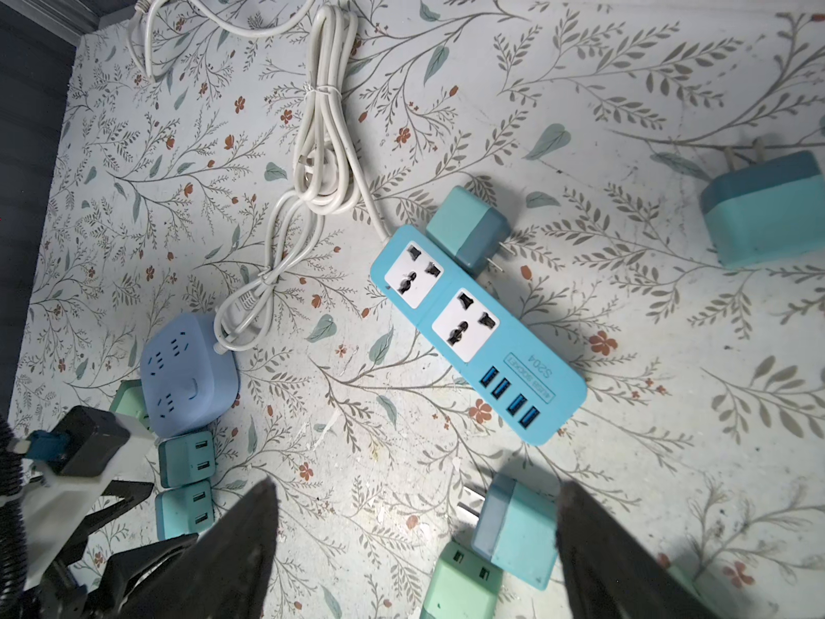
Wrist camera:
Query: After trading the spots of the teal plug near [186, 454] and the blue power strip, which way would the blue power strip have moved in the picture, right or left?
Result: left
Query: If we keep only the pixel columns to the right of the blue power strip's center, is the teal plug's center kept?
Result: no
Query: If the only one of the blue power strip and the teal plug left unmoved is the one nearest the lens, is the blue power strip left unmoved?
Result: yes
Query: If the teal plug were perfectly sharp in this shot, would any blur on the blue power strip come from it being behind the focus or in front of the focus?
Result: in front of the focus
